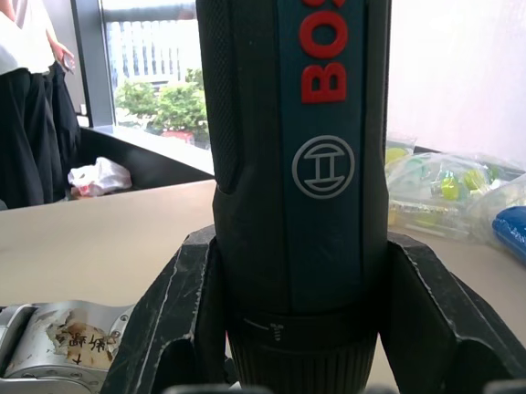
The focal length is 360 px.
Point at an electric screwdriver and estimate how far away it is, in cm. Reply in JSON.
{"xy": [295, 77], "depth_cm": 5.9}
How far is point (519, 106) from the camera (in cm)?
73.7
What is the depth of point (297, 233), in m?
0.07
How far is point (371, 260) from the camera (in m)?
0.07
